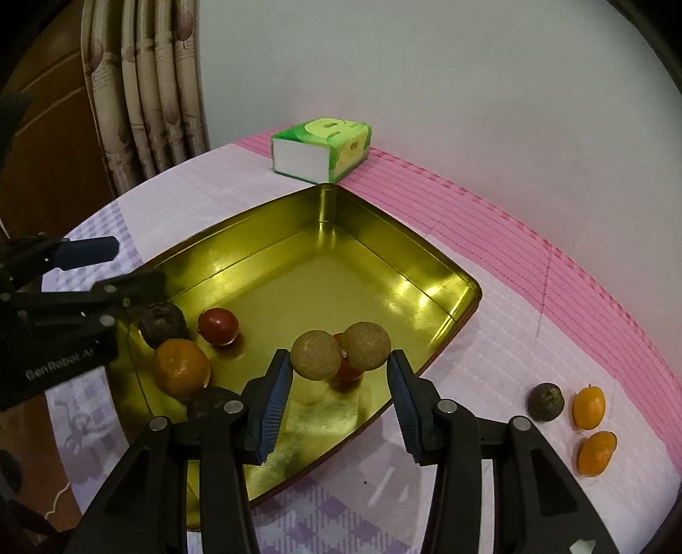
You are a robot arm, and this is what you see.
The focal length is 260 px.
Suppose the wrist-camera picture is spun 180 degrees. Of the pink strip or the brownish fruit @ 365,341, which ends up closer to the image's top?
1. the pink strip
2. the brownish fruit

2. the brownish fruit

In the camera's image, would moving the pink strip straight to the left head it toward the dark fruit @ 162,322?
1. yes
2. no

1. yes

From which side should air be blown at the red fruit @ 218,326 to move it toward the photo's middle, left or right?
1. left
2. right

1. left

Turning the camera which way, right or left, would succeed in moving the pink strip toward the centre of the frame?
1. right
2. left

1. right

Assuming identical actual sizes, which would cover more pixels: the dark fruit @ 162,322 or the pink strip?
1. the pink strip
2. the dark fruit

2. the dark fruit

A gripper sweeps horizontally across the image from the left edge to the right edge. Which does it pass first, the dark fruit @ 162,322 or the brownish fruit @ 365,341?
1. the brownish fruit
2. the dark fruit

2. the dark fruit

